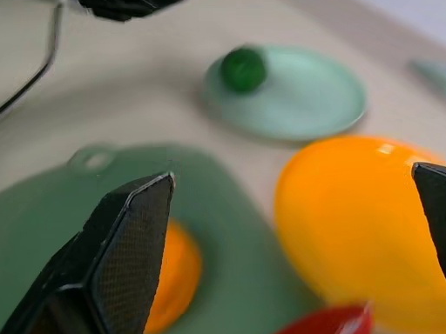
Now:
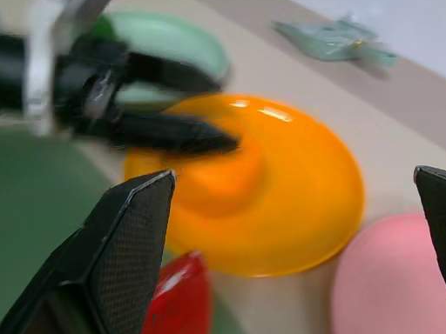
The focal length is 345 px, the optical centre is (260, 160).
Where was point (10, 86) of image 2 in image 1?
moved
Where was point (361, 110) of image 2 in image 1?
out of view
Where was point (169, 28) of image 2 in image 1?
[310, 64]
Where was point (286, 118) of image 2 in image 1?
hidden
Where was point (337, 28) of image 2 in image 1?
out of view
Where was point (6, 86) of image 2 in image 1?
moved
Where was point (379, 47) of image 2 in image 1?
out of view
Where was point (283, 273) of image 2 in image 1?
[419, 333]
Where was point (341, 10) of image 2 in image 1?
out of view
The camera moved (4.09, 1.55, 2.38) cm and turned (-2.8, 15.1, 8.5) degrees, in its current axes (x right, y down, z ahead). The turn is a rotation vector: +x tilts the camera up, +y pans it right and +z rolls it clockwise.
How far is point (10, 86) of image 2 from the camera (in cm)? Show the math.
Match in image 1: it moved, so can't triangulate
Depth by eye ≈ 18.0 cm
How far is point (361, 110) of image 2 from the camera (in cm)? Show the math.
Match in image 1: out of view, so can't triangulate
Depth by eye ≈ 41.8 cm
